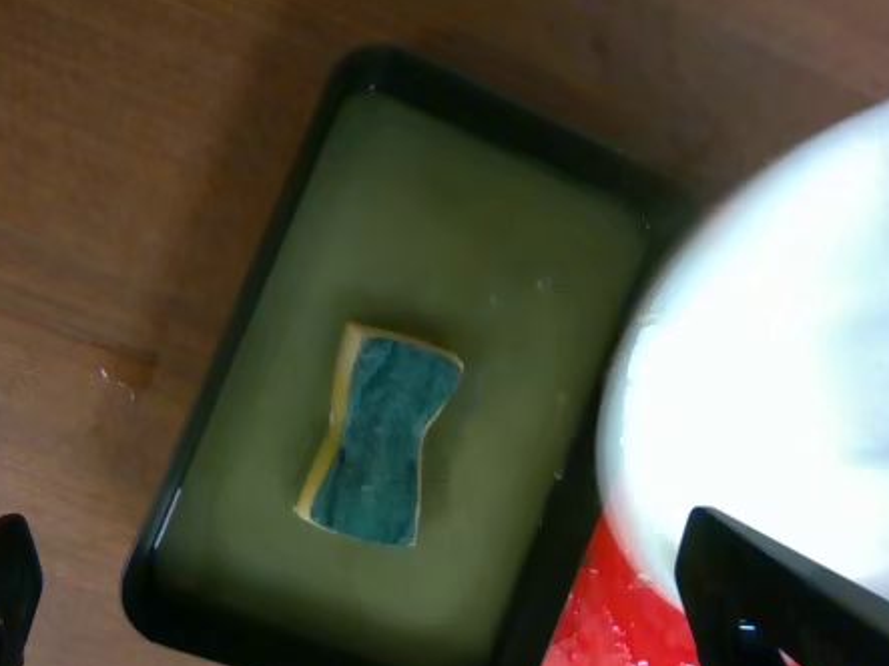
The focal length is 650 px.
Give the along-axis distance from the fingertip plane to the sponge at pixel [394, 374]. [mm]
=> Around 179 millimetres to go.
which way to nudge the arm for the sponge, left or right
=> Right, I think.
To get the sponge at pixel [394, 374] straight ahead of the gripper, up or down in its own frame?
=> It's down.
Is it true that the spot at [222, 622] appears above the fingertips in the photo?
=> No.
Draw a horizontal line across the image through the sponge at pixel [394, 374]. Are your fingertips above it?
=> No.
